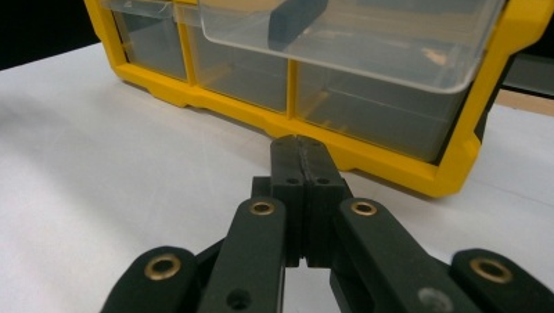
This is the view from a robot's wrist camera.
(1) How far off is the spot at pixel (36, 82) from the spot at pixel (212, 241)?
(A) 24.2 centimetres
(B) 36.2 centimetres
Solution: B
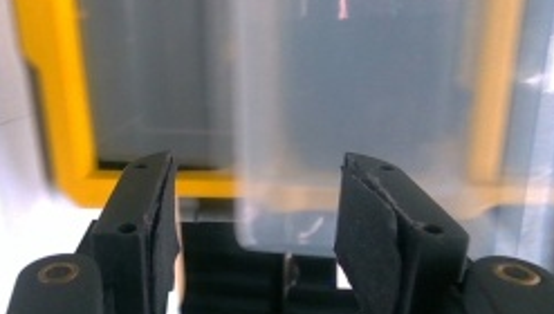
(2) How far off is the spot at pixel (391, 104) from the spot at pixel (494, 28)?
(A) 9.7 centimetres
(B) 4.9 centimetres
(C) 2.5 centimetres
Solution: B
